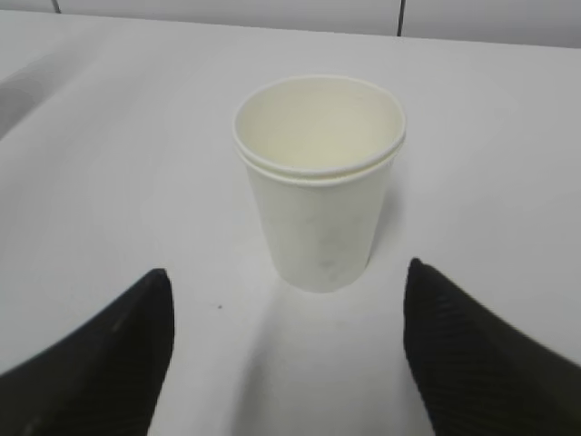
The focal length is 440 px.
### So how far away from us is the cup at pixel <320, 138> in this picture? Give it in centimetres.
22.3 centimetres

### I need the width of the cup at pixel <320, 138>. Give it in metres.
0.065 metres

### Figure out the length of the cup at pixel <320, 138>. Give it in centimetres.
10.0 centimetres

